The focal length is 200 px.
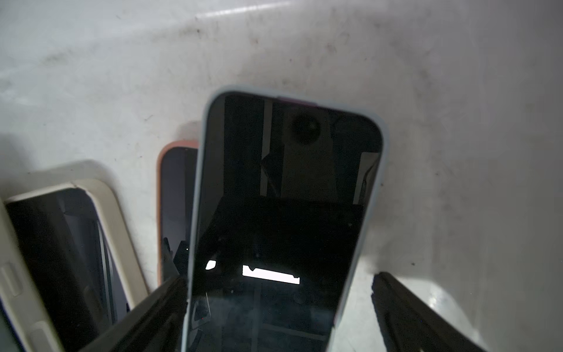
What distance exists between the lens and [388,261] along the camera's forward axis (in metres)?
0.100

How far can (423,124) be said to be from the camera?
0.086m

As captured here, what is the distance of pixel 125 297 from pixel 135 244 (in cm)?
3.1

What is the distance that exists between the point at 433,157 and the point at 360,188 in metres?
0.039

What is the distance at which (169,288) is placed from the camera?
0.273 ft

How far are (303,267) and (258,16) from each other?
103 millimetres

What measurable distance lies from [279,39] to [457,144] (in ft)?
0.288

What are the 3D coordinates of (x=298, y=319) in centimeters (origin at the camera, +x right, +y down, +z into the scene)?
(1.0, 6.6, 9.4)

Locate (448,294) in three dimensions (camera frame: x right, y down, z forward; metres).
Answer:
(0.085, 0.057, 0.098)

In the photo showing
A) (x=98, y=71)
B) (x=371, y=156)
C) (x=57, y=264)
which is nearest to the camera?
(x=371, y=156)

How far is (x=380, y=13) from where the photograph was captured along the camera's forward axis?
0.078 metres

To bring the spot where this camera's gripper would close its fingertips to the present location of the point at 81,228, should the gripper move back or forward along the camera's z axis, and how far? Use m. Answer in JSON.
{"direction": "forward", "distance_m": 0.021}

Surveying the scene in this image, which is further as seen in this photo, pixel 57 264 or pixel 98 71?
pixel 57 264

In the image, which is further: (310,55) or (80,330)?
(80,330)

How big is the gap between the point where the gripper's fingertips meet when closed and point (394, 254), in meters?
0.059

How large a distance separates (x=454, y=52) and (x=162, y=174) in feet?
0.452

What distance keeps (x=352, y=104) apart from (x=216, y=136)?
6.1 centimetres

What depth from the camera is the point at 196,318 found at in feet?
0.335

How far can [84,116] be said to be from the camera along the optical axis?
0.357 ft

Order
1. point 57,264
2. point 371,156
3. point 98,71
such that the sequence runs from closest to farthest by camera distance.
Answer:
point 371,156
point 98,71
point 57,264

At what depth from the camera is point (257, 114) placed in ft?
0.258

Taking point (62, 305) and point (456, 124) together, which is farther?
point (62, 305)

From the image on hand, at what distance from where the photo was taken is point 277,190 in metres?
0.085

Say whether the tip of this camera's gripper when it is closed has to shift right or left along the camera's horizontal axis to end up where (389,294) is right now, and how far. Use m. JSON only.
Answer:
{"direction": "right", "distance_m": 0.046}

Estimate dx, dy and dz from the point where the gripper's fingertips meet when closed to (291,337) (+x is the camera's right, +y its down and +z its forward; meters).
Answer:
(0.006, 0.025, 0.002)

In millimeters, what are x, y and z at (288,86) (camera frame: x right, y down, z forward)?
(5, -37, 90)

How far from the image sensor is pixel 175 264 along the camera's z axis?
112 millimetres
